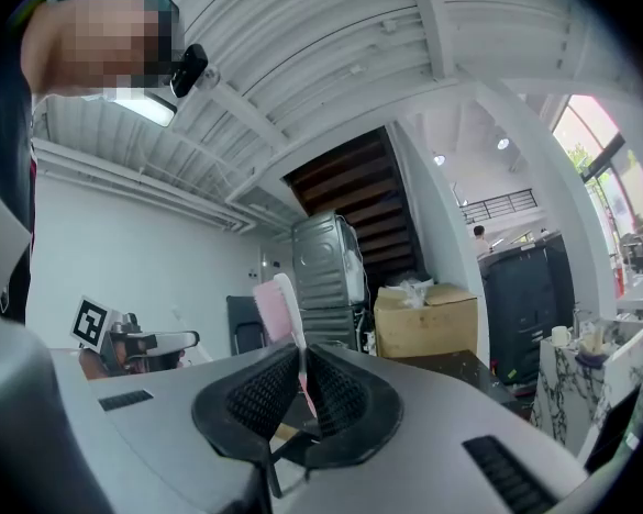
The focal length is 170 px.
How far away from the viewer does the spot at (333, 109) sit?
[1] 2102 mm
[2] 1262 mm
[2]
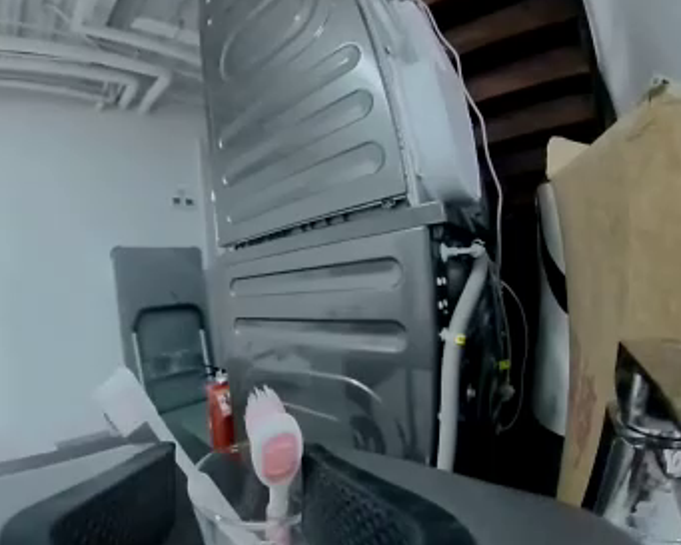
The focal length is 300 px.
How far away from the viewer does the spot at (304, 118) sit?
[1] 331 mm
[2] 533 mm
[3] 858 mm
[2]
